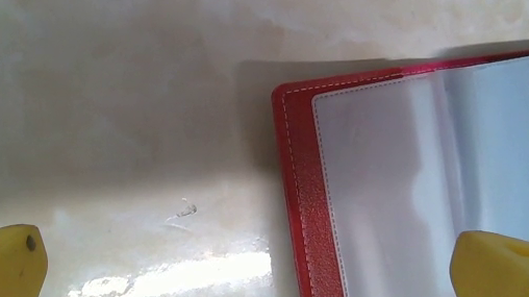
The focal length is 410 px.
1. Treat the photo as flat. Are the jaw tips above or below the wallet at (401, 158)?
In the photo, the jaw tips are below the wallet at (401, 158).
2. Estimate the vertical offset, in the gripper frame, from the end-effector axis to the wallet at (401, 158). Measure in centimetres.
It's 2.2 cm down.
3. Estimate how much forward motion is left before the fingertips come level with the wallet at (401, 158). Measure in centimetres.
6.8 cm from the fingertips.
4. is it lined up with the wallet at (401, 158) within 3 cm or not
no
